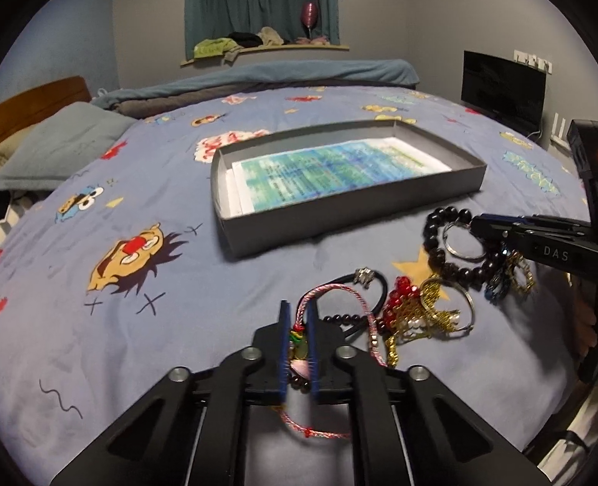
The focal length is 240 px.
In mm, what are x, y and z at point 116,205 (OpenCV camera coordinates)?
(-262, -56, 263)

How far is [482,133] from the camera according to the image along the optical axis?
0.433 metres

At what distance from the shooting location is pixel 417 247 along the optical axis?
0.556 ft

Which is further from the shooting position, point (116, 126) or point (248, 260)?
point (116, 126)

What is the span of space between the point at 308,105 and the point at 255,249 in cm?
60.7

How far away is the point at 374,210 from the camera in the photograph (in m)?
0.186

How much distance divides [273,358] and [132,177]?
0.407 m

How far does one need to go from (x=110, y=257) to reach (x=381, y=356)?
0.807 feet

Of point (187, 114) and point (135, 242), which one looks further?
point (187, 114)

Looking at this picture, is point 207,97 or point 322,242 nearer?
point 322,242

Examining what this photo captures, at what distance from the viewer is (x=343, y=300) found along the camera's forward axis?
0.141m

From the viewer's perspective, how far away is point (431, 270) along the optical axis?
0.510ft

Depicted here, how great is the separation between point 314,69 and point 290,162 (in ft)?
3.414

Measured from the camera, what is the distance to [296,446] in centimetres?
8.5

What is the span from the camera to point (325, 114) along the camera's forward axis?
0.515m

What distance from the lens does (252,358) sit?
0.074 m

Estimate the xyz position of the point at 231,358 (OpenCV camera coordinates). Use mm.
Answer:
(-24, 40, 74)
